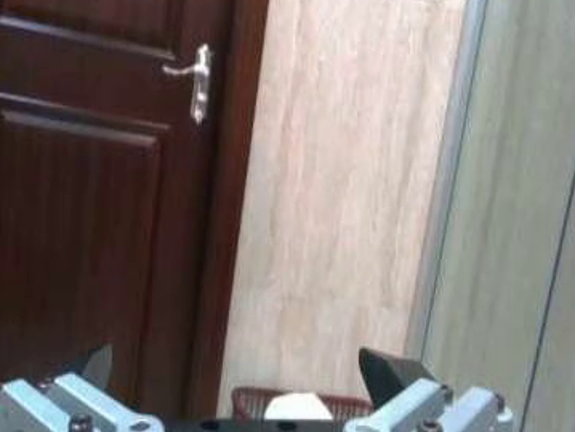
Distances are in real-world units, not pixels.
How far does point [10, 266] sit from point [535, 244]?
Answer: ~1.23 m
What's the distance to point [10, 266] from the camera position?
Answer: The camera is 1.28 m from point [10, 266].
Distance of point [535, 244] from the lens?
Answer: It's roughly 1.17 m from the lens.
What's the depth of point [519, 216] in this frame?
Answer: Maybe 1.22 m.
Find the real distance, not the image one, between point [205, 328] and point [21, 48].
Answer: Roughly 0.70 m in a straight line.
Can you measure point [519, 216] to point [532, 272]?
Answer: About 0.10 m.
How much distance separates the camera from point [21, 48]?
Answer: I'd say 1.20 m.
